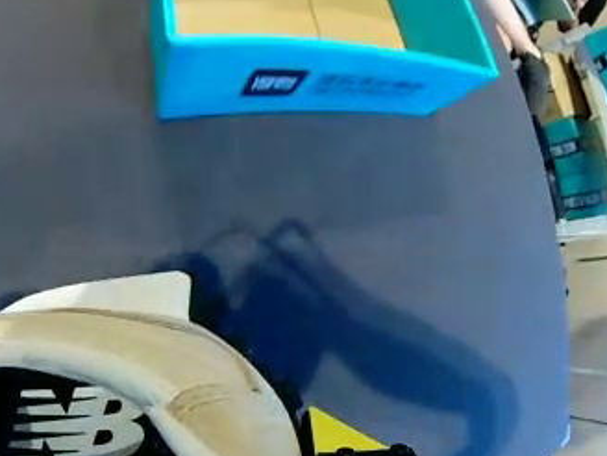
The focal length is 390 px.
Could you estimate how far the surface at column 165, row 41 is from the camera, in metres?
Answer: 0.26 meters
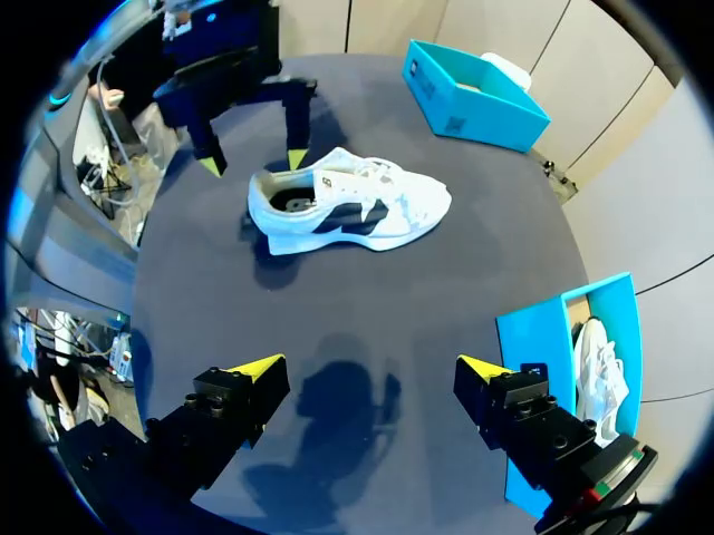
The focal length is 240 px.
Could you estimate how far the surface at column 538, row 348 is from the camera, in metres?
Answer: 0.24 meters
